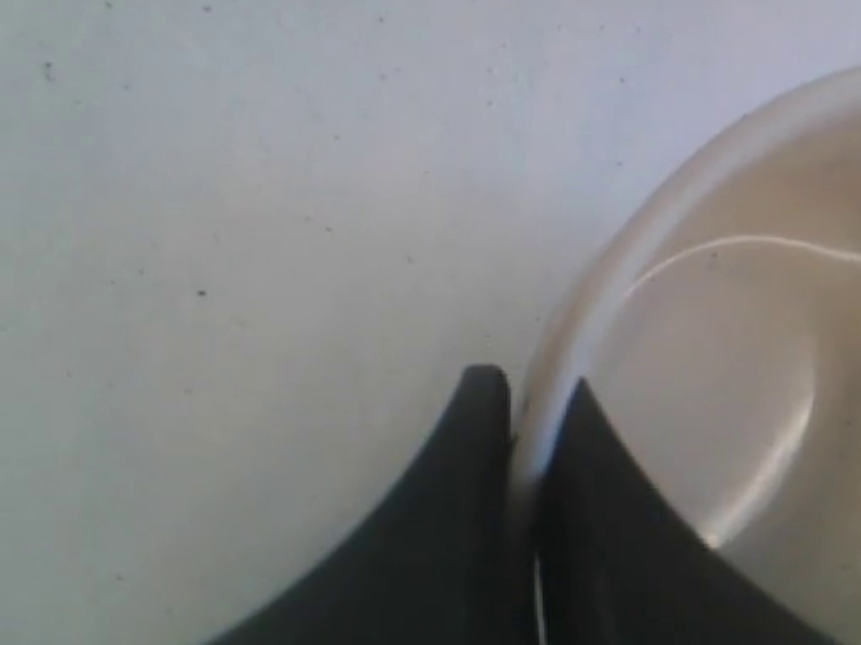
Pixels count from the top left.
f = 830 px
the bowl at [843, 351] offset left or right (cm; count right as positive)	+6.3
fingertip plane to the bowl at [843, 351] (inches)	2.0
